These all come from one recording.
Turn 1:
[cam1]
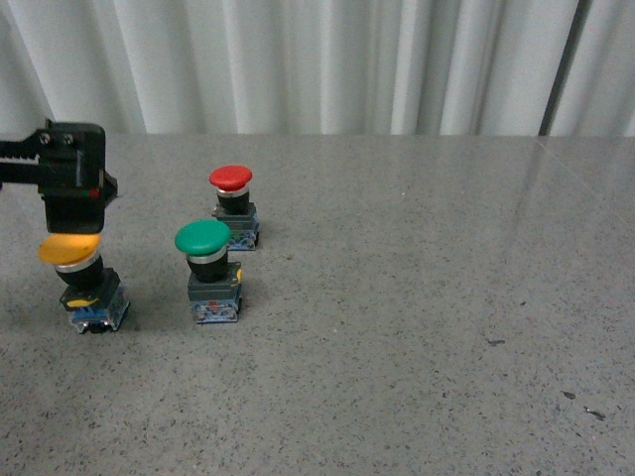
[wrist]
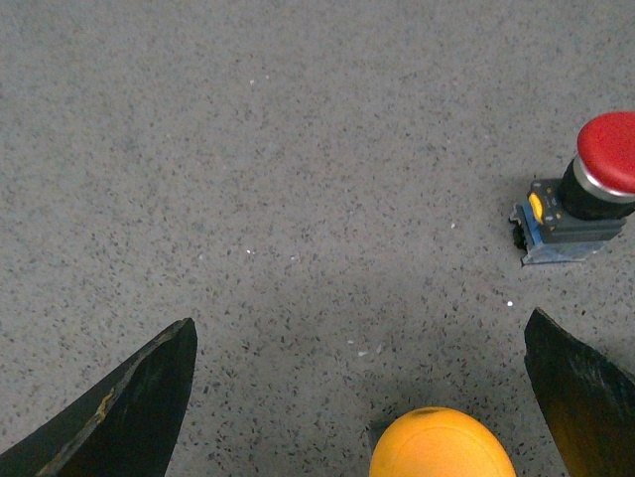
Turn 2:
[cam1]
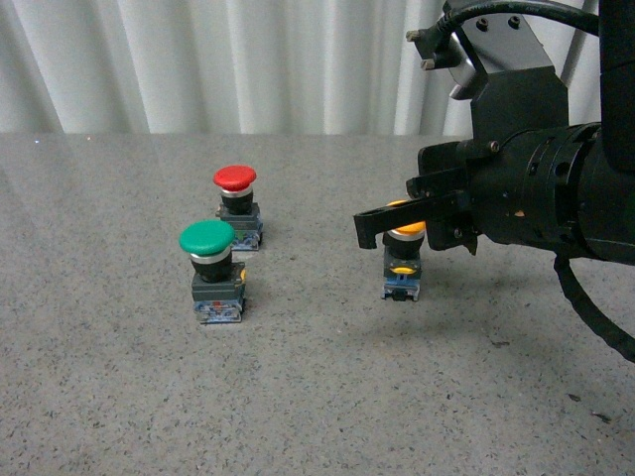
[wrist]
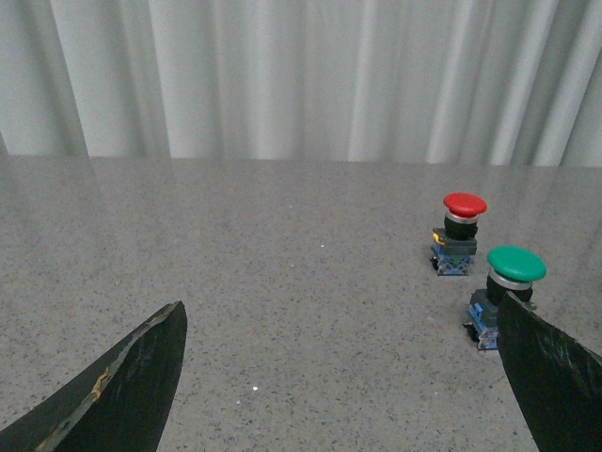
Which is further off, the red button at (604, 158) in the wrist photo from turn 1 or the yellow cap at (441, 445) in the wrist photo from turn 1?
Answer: the red button
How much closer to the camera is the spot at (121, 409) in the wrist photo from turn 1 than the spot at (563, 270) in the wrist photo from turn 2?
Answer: 31.4 centimetres
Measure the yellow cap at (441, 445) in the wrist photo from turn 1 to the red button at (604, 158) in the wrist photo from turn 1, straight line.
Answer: 12.0 centimetres
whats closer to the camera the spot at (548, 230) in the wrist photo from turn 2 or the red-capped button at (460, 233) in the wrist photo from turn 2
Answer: the red-capped button at (460, 233) in the wrist photo from turn 2
